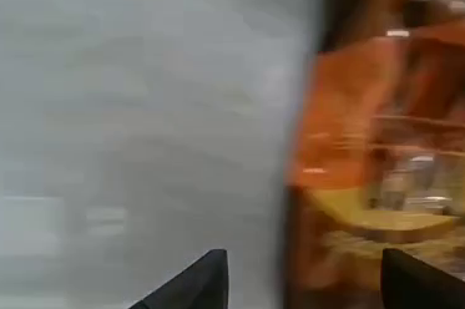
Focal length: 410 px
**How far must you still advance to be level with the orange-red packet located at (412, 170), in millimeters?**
26 millimeters.

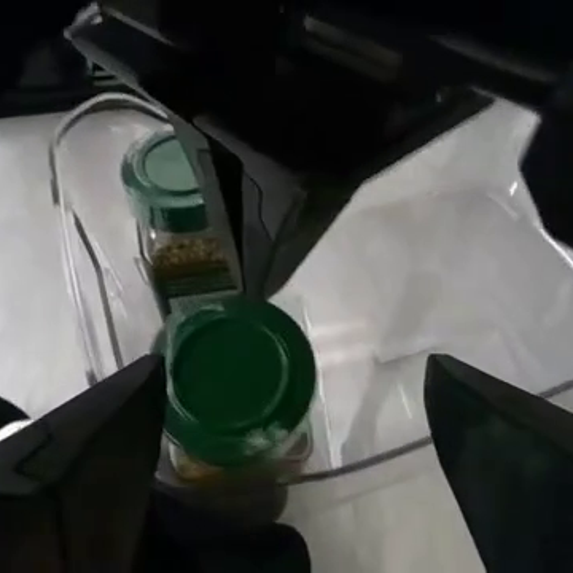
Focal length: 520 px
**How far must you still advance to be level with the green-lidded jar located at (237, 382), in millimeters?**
12 millimeters.

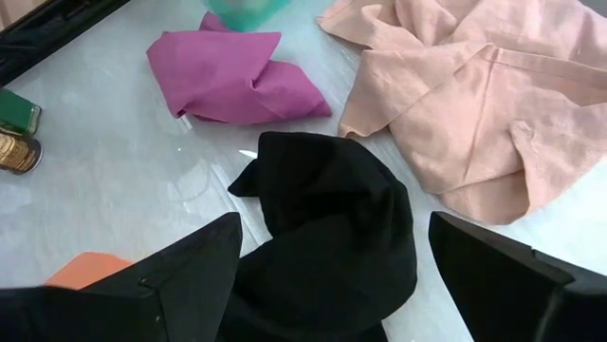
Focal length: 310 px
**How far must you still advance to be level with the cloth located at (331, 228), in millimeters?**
115 millimeters.

